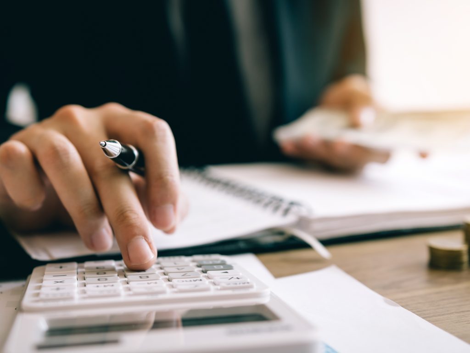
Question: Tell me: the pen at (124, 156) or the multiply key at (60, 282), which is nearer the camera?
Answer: the multiply key

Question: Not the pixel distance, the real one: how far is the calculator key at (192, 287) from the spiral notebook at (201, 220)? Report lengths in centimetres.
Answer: approximately 12.0 centimetres

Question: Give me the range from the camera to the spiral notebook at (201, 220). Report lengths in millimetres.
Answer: approximately 369 millimetres

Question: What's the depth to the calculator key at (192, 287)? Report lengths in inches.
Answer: approximately 9.9 inches

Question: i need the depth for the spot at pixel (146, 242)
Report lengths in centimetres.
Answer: approximately 27.5 centimetres

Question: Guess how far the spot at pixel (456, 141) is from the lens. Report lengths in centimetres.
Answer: approximately 45.4 centimetres

